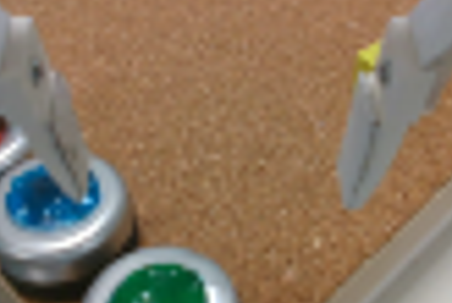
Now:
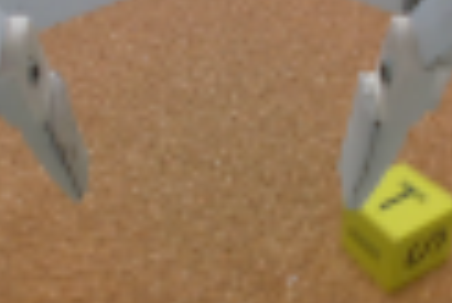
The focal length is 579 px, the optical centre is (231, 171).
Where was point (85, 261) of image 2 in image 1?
[156, 125]
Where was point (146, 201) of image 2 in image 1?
[192, 79]
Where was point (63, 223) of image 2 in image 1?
[129, 99]
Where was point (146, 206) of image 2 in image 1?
[193, 83]
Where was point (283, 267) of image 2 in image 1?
[310, 117]
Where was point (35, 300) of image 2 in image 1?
[125, 152]
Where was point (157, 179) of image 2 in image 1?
[197, 63]
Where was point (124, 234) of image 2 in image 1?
[181, 104]
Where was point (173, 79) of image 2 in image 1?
out of view
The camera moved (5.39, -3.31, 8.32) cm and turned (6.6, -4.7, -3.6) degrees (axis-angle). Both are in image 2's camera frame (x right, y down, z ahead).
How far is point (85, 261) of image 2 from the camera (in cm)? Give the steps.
In image 1: (156, 125)
Lens distortion: small
With the camera's turn undone = (156, 125) rotated by (-6.6, 4.7, 3.6) degrees = (205, 189)
Shift in x = 205 - 85 = 120 px
Pixels from centre = 205 - 231 = -26 px
Depth = (focal length * move right - pixels from centre * move ahead) / shift = (579 * 5.39 - (-26) * 8.32) / 120 = (3120.81 - (-216.32)) / 120 = 3337.13 / 120 = 27.8 cm
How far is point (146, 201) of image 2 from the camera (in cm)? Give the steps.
In image 1: (192, 79)
Lens distortion: small
With the camera's turn undone = (192, 79) rotated by (-6.6, 4.7, 3.6) degrees = (243, 146)
Shift in x = 243 - 146 = 97 px
Pixels from centre = 243 - 231 = 12 px
Depth = (focal length * move right - pixels from centre * move ahead) / shift = (579 * 5.39 - 12 * 8.32) / 97 = (3120.81 - 99.84) / 97 = 3020.97 / 97 = 31.1 cm
